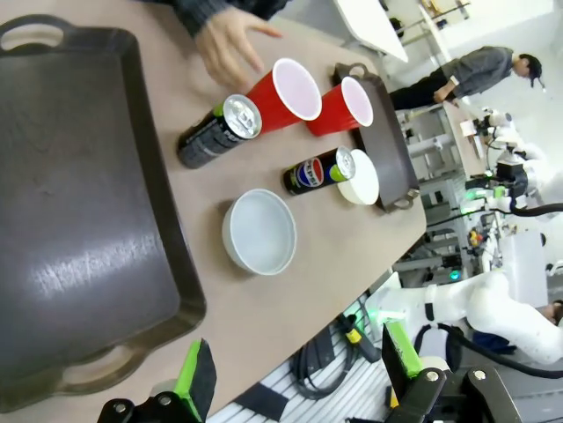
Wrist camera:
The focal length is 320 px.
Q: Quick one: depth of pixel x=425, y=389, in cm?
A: 7.8 cm
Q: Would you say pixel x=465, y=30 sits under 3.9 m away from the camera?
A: yes
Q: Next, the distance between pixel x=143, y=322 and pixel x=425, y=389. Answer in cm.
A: 33.4 cm
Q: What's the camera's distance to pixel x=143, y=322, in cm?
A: 33.7 cm
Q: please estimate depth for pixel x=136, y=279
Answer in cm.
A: 34.3 cm
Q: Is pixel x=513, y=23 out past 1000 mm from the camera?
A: yes
